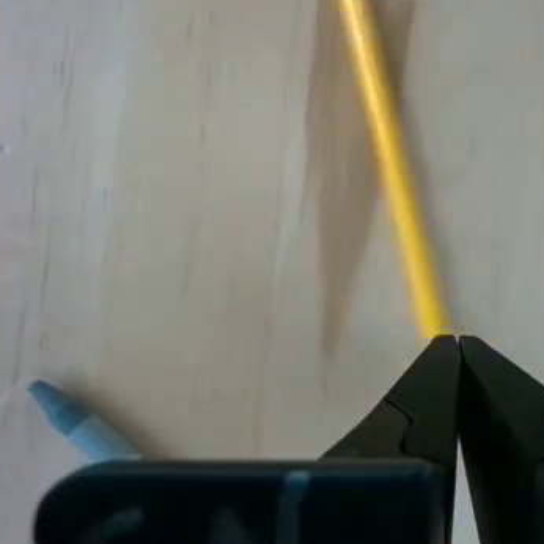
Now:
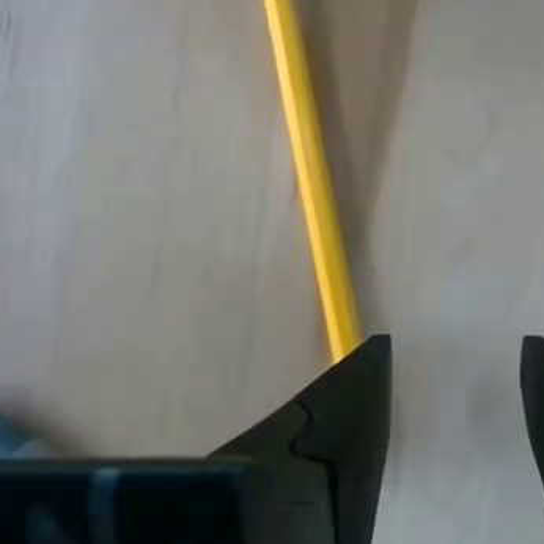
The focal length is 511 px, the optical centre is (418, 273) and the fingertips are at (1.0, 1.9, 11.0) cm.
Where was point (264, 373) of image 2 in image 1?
[280, 365]
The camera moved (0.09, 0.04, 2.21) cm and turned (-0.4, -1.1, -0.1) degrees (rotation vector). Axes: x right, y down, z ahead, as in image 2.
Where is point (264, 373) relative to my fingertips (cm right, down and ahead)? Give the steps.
Match in image 1: (280, 365)
Lens distortion: small
With the camera's turn undone = (280, 365) rotated by (0.4, 1.1, 0.1) degrees = (290, 361)
Parallax in x = 290 - 264 = 26 px
Pixels from centre = 290 - 418 = -128 px
Depth = (focal length * move right - pixels from centre * move ahead) / parallax = (511 * 0.09 - (-128) * 2.21) / 26 = (45.99 - (-282.88)) / 26 = 328.87 / 26 = 12.6 cm
Right of the camera = (x - centre x) * depth / focal length = (264 - 418) * 12.6 / 511 = -3.8 cm
Down from the camera = (y - centre y) * depth / focal length = (373 - 273) * 12.6 / 511 = 2.5 cm
From the fingertips = (right, down, depth) - fingertips = (-3.8, 2.5, 12.6) - (1.0, 1.9, 11.0) = (-4.8, 0.6, 1.6) cm
Would closing now pinch that exact spot? maybe
